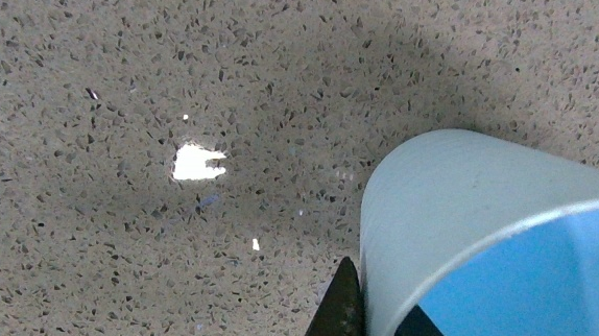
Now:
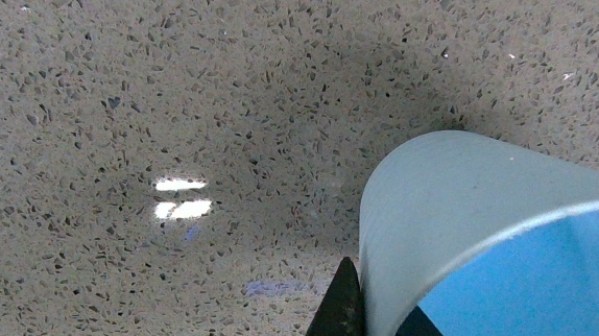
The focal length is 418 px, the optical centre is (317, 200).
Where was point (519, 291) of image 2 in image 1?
moved
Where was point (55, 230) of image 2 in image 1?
hidden
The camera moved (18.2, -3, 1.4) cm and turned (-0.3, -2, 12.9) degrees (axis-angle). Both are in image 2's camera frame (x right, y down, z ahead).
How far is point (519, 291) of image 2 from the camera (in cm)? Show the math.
Same point in image 1: it moved, so can't triangulate
Estimated depth: about 13.5 cm
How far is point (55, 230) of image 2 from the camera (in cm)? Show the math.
Same point in image 1: hidden, so can't triangulate
Estimated depth: about 14.5 cm
